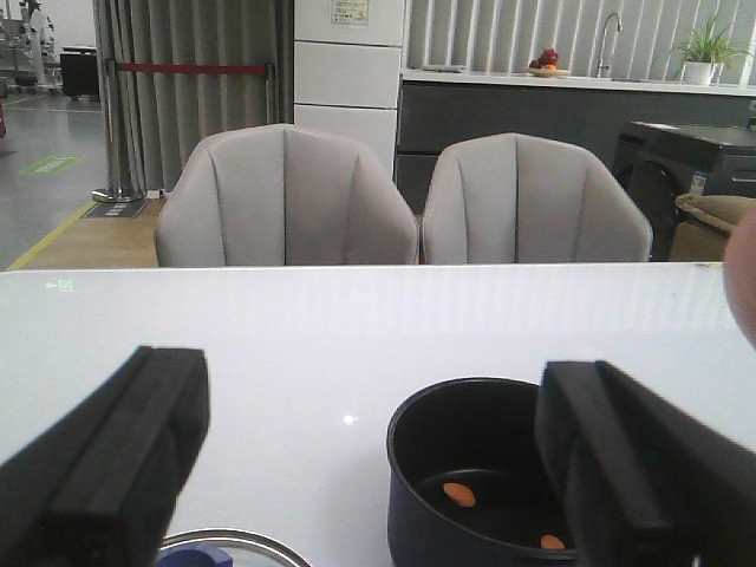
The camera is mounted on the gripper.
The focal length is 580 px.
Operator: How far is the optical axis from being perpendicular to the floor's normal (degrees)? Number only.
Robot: 23
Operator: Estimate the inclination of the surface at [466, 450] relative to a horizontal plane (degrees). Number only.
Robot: 88
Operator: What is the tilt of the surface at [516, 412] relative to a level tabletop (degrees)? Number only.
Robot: 89
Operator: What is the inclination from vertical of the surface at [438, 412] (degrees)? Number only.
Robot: 1
